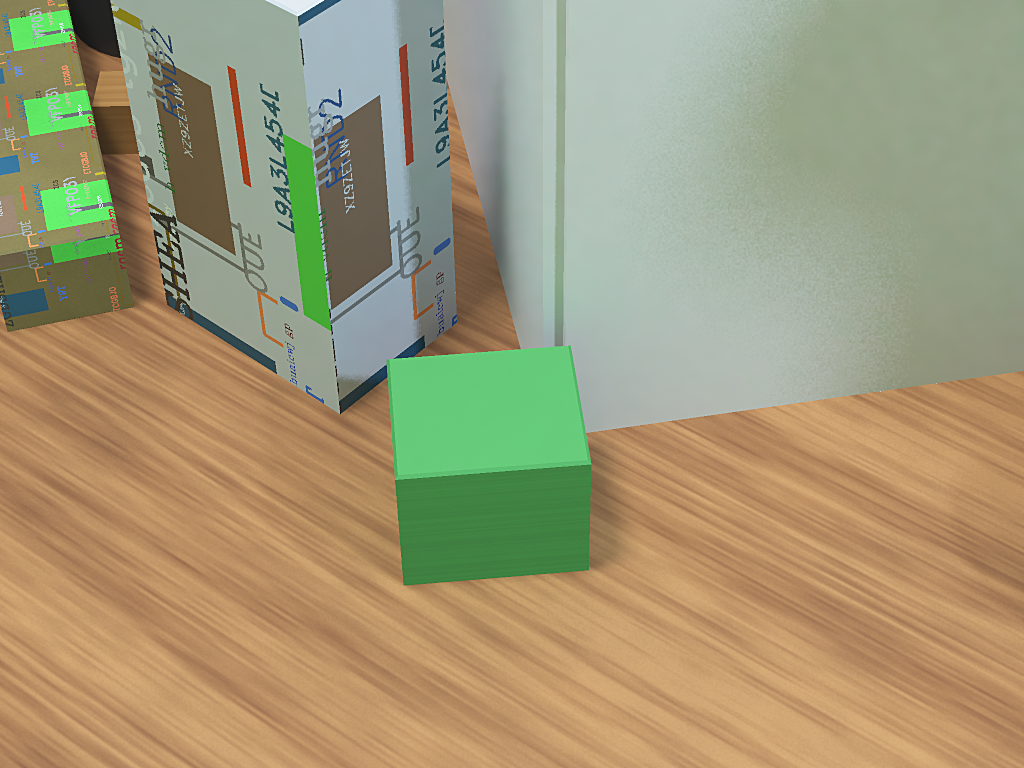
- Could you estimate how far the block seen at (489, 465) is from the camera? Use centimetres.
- 56.8 centimeters
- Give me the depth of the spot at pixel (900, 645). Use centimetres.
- 58.2 centimeters
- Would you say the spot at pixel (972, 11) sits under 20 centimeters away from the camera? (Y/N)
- N
